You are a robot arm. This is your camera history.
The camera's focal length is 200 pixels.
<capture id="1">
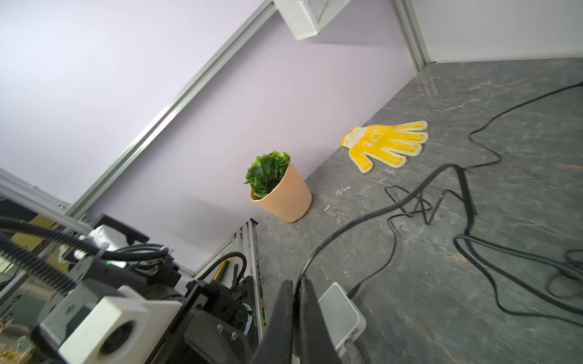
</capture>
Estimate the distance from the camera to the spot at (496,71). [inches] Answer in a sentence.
Relative to the camera, the spot at (496,71) sits at a depth of 16.6 inches.
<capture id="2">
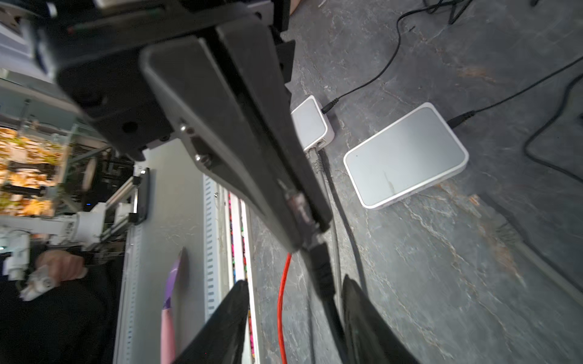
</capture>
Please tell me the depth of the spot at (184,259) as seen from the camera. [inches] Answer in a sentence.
The spot at (184,259) sits 17.9 inches from the camera.
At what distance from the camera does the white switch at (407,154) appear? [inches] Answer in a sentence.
Seen from the camera, the white switch at (407,154) lies at a depth of 8.2 inches.
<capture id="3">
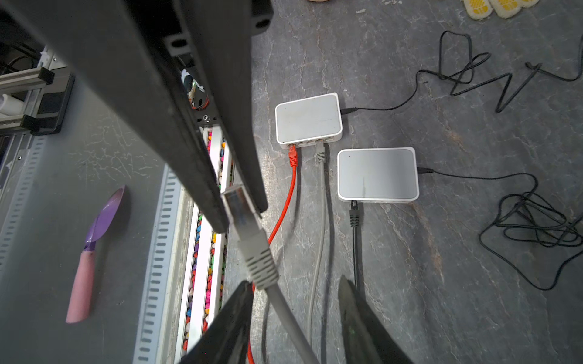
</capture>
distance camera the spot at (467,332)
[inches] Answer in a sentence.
The camera sees the spot at (467,332) at a depth of 9.4 inches.
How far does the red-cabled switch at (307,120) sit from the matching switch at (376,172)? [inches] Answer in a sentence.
Measured point to point, the matching switch at (376,172) and the red-cabled switch at (307,120) are 5.0 inches apart.
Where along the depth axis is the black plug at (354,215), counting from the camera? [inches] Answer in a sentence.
The distance between the lens and the black plug at (354,215) is 11.0 inches.
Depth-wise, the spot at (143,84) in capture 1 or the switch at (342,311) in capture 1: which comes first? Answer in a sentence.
Between the spot at (143,84) in capture 1 and the switch at (342,311) in capture 1, the one more in the foreground is the switch at (342,311) in capture 1.
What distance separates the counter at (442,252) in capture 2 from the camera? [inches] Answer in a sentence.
The distance from the camera to the counter at (442,252) in capture 2 is 7.6 inches.
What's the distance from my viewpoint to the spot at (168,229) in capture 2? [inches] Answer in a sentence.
The range from the camera to the spot at (168,229) in capture 2 is 20.8 inches.
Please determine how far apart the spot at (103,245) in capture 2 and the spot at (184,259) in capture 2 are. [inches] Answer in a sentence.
The straight-line distance between the spot at (103,245) in capture 2 and the spot at (184,259) in capture 2 is 24.9 inches.
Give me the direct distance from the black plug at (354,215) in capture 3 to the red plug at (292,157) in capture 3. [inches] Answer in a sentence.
Going straight from the black plug at (354,215) in capture 3 to the red plug at (292,157) in capture 3 covers 4.8 inches.
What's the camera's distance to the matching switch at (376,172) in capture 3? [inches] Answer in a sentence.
The distance from the camera to the matching switch at (376,172) in capture 3 comes out to 11.1 inches.
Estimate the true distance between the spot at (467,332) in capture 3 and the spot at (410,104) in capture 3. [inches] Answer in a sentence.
The spot at (467,332) in capture 3 and the spot at (410,104) in capture 3 are 11.3 inches apart.
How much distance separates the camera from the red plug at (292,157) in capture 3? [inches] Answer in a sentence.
The red plug at (292,157) in capture 3 appears at a camera distance of 12.6 inches.
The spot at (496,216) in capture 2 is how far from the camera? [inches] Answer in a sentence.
Looking through the camera, the spot at (496,216) in capture 2 is about 6.6 inches away.
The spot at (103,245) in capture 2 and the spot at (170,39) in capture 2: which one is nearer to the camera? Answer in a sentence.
Of the spot at (103,245) in capture 2 and the spot at (170,39) in capture 2, the camera is closer to the spot at (170,39) in capture 2.
